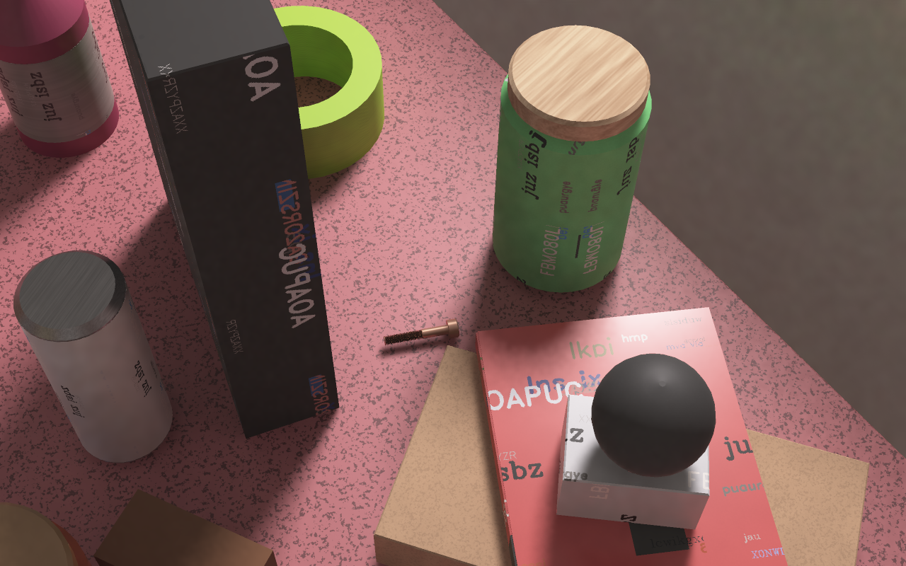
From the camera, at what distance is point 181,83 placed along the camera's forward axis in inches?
17.88

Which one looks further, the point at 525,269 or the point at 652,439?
the point at 525,269

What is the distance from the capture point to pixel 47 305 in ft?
1.86

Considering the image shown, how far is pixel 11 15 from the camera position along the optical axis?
0.71m

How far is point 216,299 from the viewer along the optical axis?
22.31 inches

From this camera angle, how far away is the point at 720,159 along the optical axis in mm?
1064

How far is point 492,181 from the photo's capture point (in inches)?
31.09

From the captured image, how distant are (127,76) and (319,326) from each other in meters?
0.32

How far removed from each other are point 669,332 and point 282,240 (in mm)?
232

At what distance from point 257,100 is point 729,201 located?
69.0cm

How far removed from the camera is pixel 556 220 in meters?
0.68

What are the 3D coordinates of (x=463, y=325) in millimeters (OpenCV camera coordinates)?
(7, 26, 724)

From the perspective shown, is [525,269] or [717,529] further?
[525,269]

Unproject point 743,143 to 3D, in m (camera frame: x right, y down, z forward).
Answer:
(0.248, -0.119, 1.025)

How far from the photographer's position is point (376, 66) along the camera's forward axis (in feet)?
2.57

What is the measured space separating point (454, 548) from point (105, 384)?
0.19 metres

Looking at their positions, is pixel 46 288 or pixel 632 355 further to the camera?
pixel 632 355
